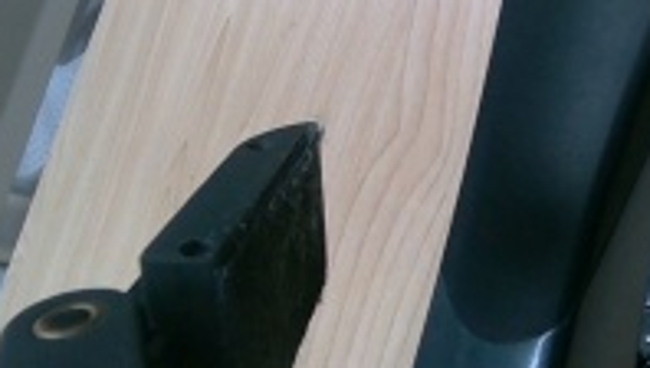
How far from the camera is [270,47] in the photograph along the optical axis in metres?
0.36

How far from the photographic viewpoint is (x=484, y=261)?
0.11 meters

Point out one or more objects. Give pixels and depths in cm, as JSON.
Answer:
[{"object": "stapler", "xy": [605, 67], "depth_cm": 9.9}]

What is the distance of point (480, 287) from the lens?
11.4 cm

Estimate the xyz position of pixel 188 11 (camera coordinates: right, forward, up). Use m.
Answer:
(-0.078, 0.439, 0.103)

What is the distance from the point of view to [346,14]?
0.32 m

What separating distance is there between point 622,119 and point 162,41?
1.290ft

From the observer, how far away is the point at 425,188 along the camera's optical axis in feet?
0.86

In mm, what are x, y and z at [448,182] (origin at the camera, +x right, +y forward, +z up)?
(44, 253, 1)

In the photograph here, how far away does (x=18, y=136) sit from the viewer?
1.50 meters

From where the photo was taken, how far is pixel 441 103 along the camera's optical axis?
0.26 meters

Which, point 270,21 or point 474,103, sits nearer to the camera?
point 474,103

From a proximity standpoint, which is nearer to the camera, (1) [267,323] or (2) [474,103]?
(1) [267,323]

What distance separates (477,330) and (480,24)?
0.17m

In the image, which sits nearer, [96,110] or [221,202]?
[221,202]

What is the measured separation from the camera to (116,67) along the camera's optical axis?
1.635 ft

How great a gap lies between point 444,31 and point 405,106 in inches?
1.31

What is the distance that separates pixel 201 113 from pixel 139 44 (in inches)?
4.30
